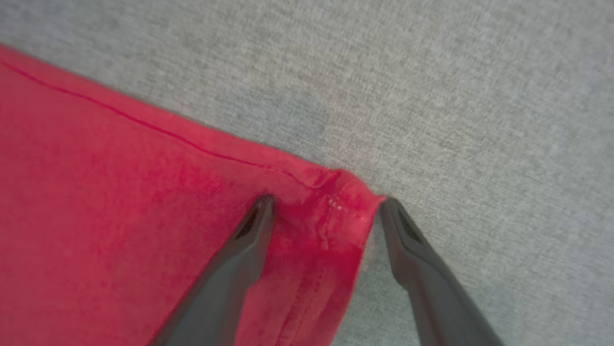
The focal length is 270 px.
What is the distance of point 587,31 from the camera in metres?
0.090

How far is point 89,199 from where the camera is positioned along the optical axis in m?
0.090

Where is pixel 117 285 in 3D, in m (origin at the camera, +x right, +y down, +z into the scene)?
(-0.068, 0.040, 0.097)

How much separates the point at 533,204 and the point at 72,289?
0.175 m

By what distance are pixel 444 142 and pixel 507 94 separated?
1.11 inches

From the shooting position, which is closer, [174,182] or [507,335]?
[174,182]

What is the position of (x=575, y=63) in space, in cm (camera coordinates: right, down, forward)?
(9.7, -4.0, 9.2)

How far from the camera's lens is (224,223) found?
9.4 centimetres

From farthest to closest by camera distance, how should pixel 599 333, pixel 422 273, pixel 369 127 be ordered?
1. pixel 599 333
2. pixel 369 127
3. pixel 422 273

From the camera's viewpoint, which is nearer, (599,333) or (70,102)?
(70,102)

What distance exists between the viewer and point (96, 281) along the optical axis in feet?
0.314

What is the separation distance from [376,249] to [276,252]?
3.7cm

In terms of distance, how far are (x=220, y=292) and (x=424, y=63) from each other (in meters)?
0.093

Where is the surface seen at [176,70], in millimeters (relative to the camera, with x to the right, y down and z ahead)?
(-41, -32, 86)

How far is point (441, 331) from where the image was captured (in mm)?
60

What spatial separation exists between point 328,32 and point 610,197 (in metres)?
0.130

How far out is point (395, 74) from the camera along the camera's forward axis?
0.292 ft

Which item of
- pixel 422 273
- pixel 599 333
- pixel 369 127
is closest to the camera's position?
pixel 422 273

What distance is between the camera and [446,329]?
0.194 ft

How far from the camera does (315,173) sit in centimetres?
9.2

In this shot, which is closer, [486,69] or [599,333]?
[486,69]

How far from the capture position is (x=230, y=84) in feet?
0.286

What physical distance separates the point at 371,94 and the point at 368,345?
0.325ft
